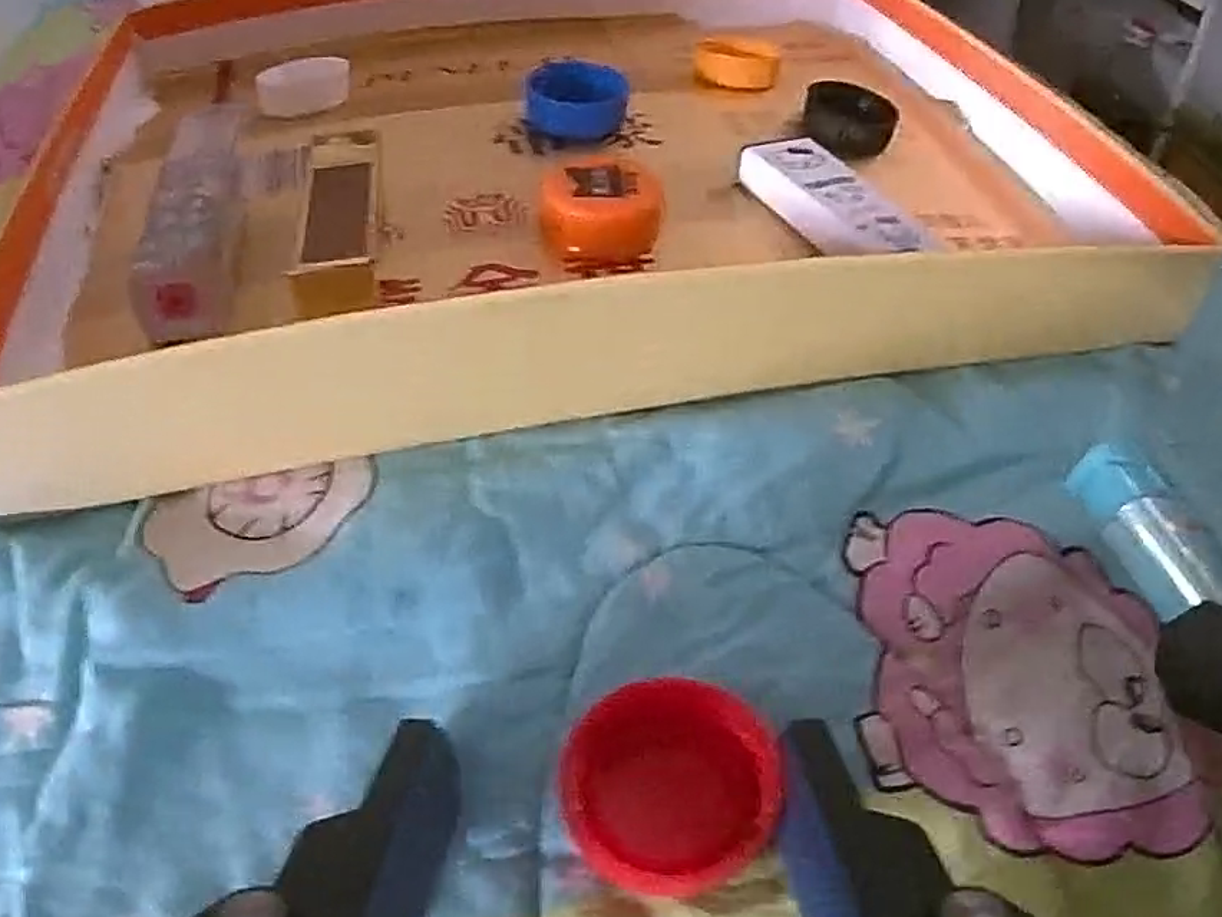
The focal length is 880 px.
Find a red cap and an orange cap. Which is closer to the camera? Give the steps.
Red cap: pixel (670, 771), depth: about 12.3 cm
Orange cap: pixel (598, 208), depth: about 19.7 cm
Depths: 12.3 < 19.7
Answer: red cap
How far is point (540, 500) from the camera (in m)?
0.156
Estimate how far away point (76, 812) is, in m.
0.112
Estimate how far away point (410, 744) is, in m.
0.109
